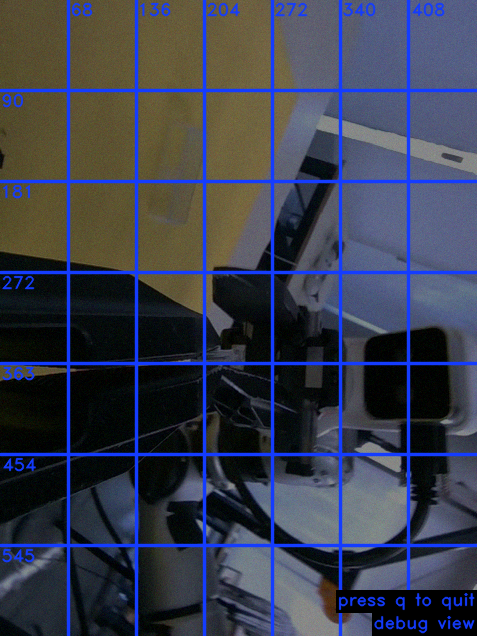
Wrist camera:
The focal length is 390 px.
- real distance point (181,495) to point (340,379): 22 cm
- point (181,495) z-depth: 33 cm
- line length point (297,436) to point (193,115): 32 cm
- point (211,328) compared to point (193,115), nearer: Point (211,328)
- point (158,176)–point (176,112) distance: 6 cm
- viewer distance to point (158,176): 36 cm
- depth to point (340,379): 18 cm
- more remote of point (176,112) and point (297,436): Point (176,112)
